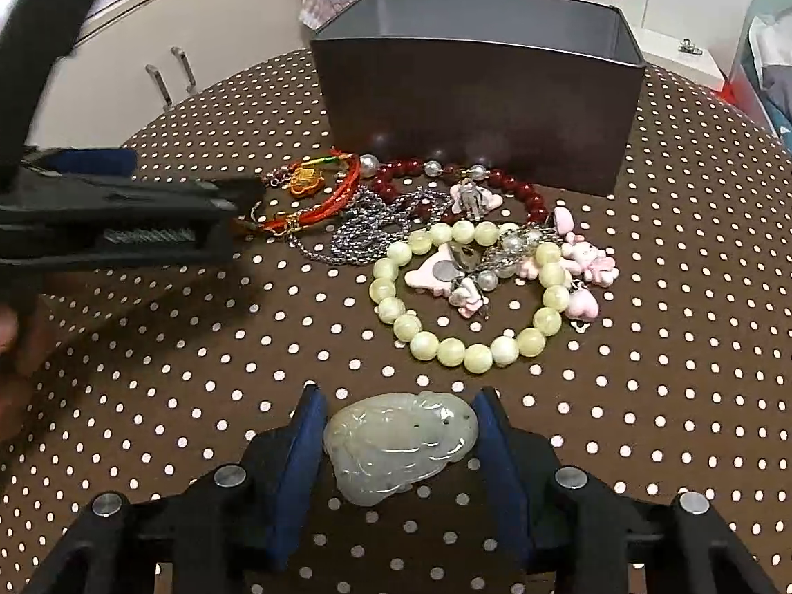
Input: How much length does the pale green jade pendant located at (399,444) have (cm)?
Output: 4.2 centimetres
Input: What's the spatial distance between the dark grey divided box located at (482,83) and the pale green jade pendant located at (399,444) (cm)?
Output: 13.7 centimetres
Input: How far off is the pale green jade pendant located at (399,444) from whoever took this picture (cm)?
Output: 11.2 centimetres
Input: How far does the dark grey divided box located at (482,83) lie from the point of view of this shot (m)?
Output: 0.155 metres
